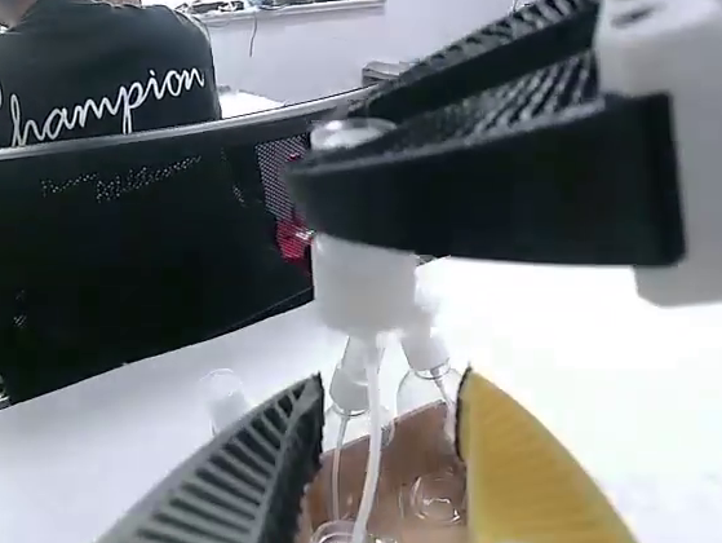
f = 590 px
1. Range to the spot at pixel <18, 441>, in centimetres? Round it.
Roughly 37 cm.
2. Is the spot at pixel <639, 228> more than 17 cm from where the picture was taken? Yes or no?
no
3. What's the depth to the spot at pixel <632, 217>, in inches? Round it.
Maybe 3 in.
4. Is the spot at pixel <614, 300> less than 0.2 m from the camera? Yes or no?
no
